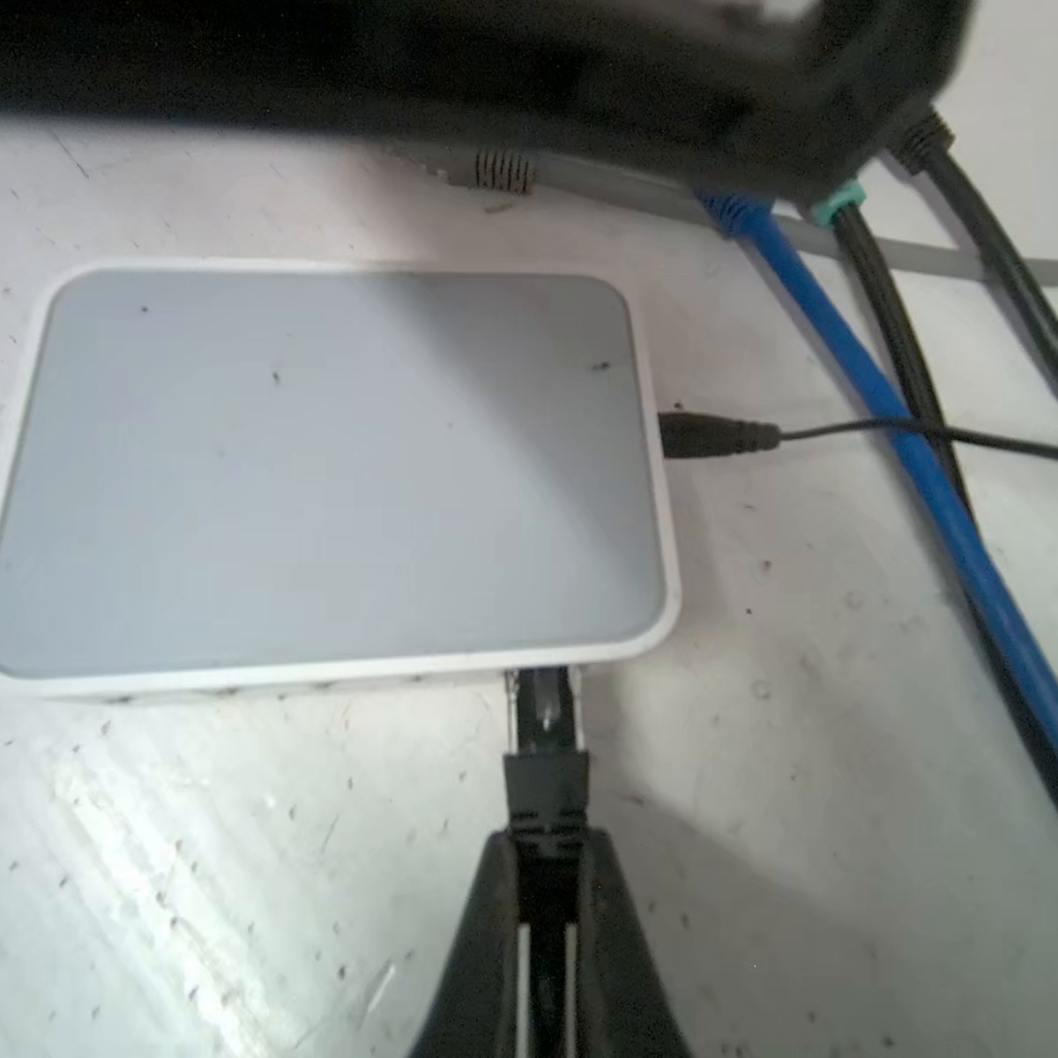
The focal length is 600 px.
Suppose the switch and the black plug switched positions. On which side of the black plug would the switch then be, right or left? right
Would turning the camera to the right make the switch drift toward the edge of the frame? yes
Suppose the image is mirrored top-to-bottom; is the switch then positioned higher in it than the black plug? no
